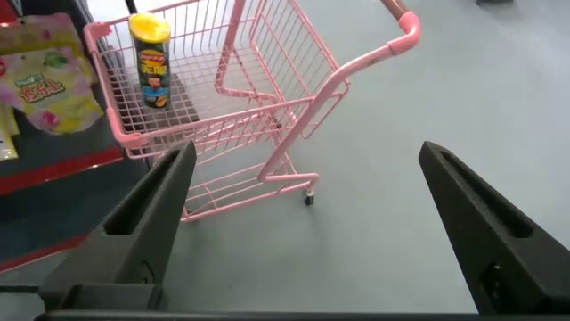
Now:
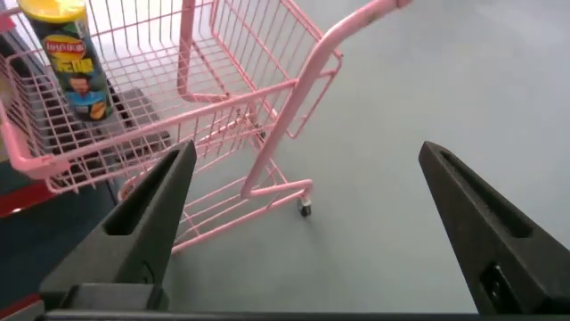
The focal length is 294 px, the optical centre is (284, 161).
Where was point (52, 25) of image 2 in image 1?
[149, 44]
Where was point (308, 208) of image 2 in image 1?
[311, 198]
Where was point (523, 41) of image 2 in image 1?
[542, 67]
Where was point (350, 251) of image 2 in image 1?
[344, 239]
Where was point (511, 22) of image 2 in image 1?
[534, 47]
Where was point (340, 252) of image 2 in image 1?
[335, 240]
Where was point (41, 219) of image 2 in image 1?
[93, 177]
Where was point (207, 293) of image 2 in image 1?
[219, 257]
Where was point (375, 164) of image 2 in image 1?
[378, 167]
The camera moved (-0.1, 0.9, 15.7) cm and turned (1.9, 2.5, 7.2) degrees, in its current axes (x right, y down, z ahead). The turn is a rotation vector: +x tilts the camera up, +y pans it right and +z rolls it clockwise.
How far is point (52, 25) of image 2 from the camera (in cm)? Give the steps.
Match in image 1: (149, 44)
Lens distortion: small
Corrected for the turn = (149, 44) rotated by (-1.9, -2.5, -7.2) degrees = (122, 71)
Parallax in x = 122 − 52 = 70 px
Pixels from centre = 122 − 284 = -162 px
Depth = (focal length × move right − pixels from centre × move ahead) ÷ parallax = (294 × (-0.1) − (-162) × 15.7) ÷ 70 = (-29.4 − (-2543.4)) ÷ 70 = 2514 ÷ 70 = 35.9 cm
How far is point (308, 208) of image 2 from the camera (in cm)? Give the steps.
Match in image 1: (311, 198)
Lens distortion: small
Corrected for the turn = (311, 198) rotated by (-1.9, -2.5, -7.2) degrees = (303, 205)
Parallax in x = 303 − 308 = -5 px, too small to triangulate
Depth by eye ≈ 111.5 cm
